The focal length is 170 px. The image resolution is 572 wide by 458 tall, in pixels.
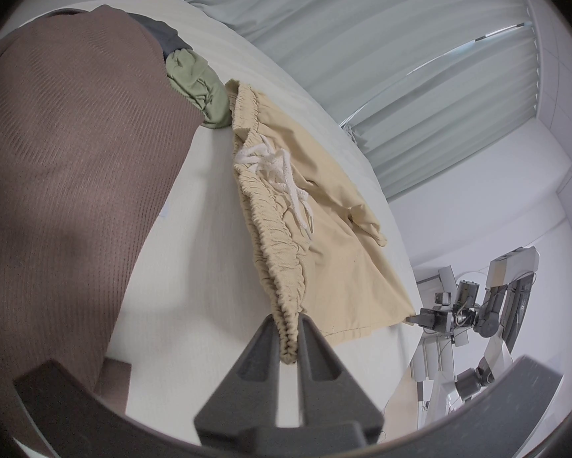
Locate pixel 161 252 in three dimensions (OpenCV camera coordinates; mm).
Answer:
(-89, 17, 107)

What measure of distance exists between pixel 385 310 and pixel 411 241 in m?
1.97

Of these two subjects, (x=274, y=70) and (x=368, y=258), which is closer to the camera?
(x=368, y=258)

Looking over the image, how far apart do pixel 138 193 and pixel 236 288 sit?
10.4 cm

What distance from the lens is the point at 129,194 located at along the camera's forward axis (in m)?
0.08

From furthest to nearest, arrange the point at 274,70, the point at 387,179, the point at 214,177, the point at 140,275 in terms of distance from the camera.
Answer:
the point at 387,179
the point at 274,70
the point at 214,177
the point at 140,275

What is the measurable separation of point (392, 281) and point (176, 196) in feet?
1.28

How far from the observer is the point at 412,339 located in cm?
47.2

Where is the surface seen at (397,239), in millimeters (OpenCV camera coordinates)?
(631, 60, 872)

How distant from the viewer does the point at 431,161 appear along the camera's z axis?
4.685ft

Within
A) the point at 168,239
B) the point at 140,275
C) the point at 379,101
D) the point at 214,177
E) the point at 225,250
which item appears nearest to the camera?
the point at 140,275

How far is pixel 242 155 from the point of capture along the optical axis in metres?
0.14

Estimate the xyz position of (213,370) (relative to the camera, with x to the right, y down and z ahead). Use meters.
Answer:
(-0.051, 0.101, 0.095)

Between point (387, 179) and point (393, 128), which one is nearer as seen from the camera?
point (393, 128)

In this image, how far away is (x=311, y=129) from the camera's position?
486mm

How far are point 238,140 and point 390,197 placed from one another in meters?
2.35

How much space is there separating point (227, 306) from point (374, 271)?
0.900ft

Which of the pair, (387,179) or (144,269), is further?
(387,179)

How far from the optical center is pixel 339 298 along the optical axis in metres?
0.20

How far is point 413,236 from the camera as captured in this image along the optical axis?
1761mm

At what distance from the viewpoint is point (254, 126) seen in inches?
6.80

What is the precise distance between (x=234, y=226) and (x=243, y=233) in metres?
0.01

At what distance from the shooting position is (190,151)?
155 millimetres
